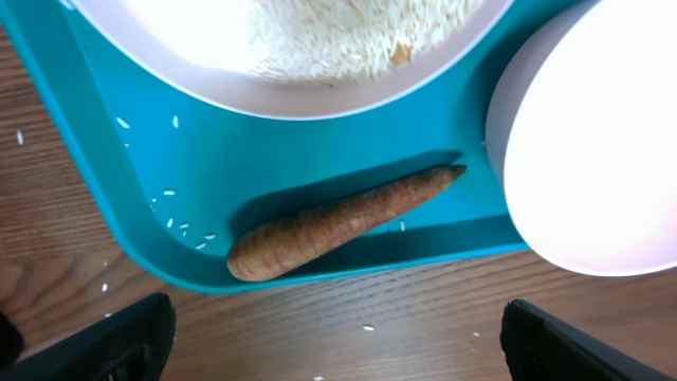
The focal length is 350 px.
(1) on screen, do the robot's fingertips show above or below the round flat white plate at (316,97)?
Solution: In the picture, the robot's fingertips are below the round flat white plate at (316,97).
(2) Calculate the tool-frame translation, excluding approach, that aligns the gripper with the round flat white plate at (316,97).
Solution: It's 0.9 centimeters to the left and 4.4 centimeters up in the gripper's frame.
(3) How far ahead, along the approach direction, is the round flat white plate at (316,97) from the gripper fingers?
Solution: 7.8 centimeters more.
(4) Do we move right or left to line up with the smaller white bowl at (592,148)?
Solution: Right!
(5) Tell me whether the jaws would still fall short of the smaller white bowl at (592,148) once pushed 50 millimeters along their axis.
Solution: yes
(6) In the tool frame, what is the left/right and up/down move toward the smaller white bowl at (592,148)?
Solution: To center the smaller white bowl at (592,148) on the tool axis, the gripper moves 11.8 centimeters to the right and 2.1 centimeters up.
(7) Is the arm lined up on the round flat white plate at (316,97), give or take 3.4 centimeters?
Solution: no
